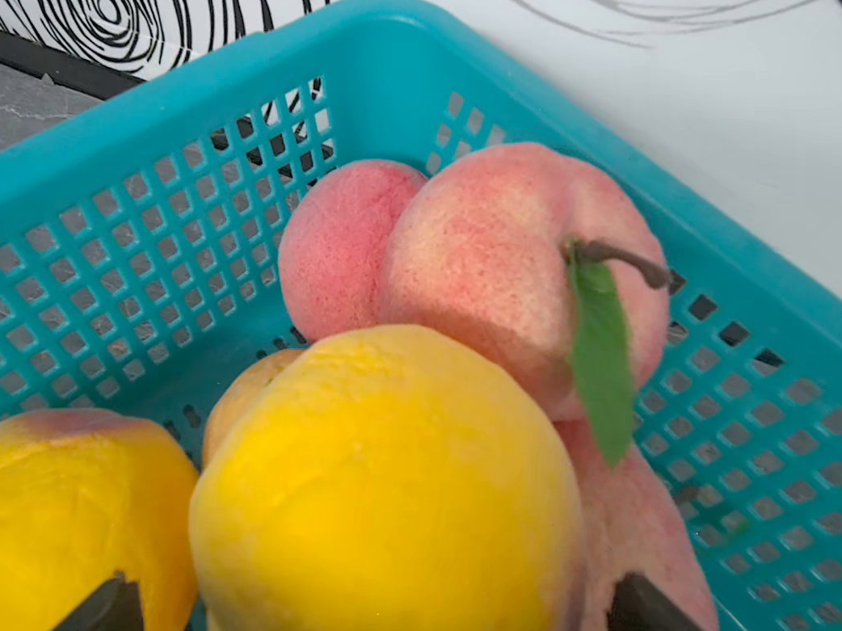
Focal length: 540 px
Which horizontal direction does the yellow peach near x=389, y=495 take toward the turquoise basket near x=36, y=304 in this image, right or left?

left

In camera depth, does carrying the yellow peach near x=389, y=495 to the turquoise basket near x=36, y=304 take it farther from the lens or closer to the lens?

farther

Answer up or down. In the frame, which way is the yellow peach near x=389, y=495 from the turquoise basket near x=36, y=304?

down

